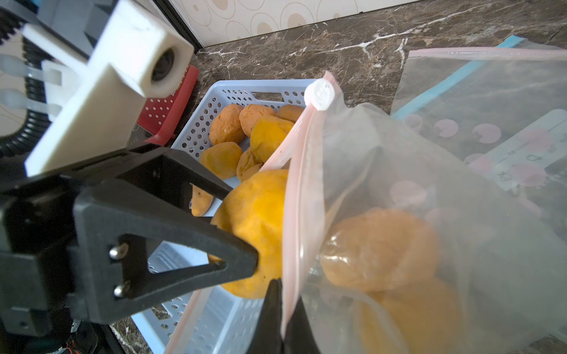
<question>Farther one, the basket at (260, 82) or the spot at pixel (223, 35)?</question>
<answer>the spot at pixel (223, 35)</answer>
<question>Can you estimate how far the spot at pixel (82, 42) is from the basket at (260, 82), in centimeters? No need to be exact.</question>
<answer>around 26 centimeters</answer>
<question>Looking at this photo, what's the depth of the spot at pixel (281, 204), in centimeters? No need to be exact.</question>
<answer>around 11 centimeters</answer>
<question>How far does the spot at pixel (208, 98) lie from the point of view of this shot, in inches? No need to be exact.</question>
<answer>around 15 inches</answer>
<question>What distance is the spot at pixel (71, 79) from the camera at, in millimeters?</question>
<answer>around 85 millimeters</answer>
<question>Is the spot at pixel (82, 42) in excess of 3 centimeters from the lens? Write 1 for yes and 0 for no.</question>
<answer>1</answer>
